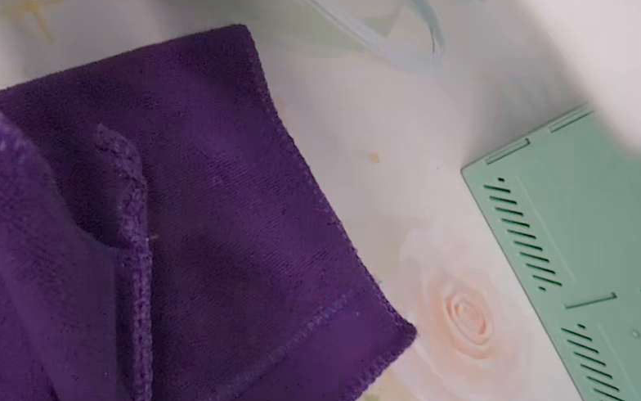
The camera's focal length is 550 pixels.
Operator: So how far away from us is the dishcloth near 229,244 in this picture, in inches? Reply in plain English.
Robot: Looking through the camera, the dishcloth near 229,244 is about 8.7 in away.
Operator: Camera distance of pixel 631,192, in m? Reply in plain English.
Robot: Pixel 631,192 appears at a camera distance of 0.290 m.
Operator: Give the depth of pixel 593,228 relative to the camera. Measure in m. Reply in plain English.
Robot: The distance from the camera to pixel 593,228 is 0.304 m.
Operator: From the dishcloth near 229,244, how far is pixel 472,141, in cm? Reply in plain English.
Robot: Straight-line distance, the dishcloth near 229,244 to pixel 472,141: 19.2 cm.
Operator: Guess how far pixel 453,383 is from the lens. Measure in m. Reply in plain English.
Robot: The estimated depth of pixel 453,383 from the camera is 0.280 m.
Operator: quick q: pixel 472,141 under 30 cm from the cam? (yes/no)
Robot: no
